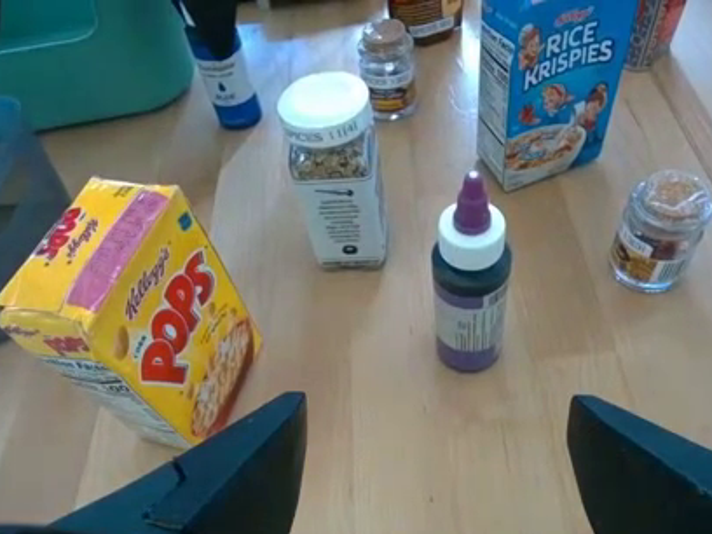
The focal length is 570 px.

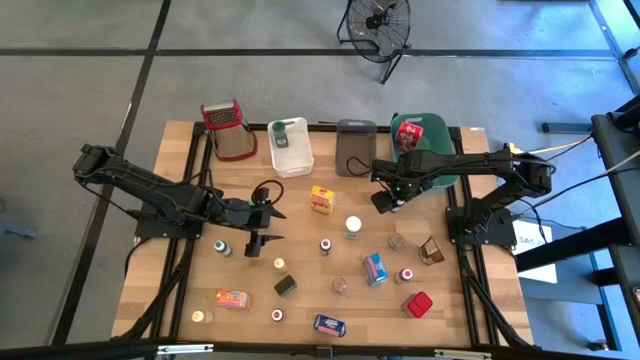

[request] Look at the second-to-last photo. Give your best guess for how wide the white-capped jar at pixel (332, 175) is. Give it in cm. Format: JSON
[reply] {"value_cm": 4.5}
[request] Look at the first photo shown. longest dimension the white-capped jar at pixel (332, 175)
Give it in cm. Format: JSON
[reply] {"value_cm": 10.9}
